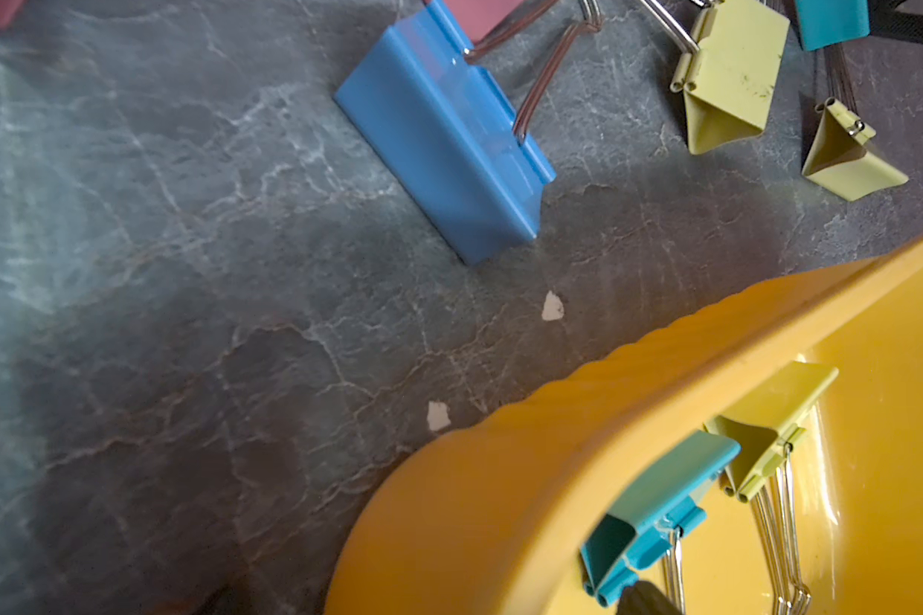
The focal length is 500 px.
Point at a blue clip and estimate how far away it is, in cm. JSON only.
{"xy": [655, 509], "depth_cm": 12.8}
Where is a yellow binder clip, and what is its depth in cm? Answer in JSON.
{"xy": [843, 166], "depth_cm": 23.2}
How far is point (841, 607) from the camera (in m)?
0.206
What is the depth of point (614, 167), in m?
0.167
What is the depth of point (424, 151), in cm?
11.2
